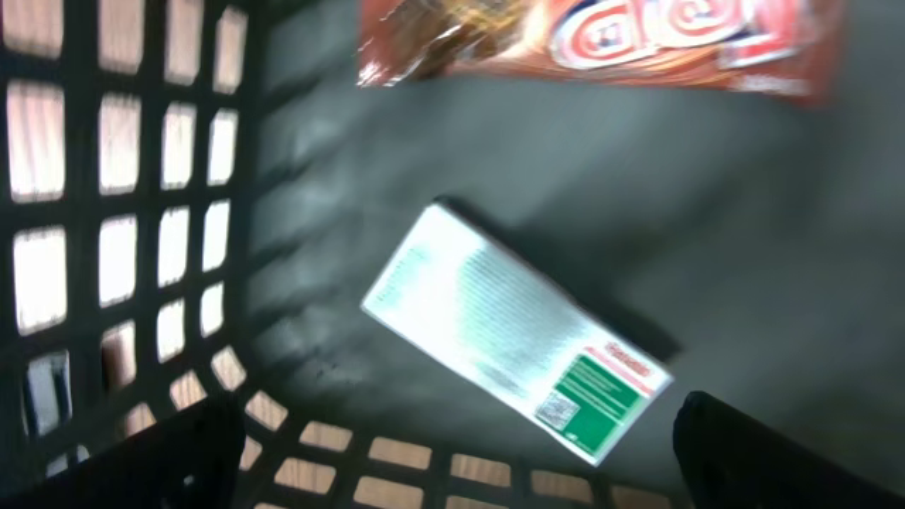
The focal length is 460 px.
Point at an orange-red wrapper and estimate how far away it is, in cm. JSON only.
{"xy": [727, 44], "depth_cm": 15.9}
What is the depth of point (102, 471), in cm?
6.3
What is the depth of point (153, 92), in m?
0.142
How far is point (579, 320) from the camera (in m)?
0.189
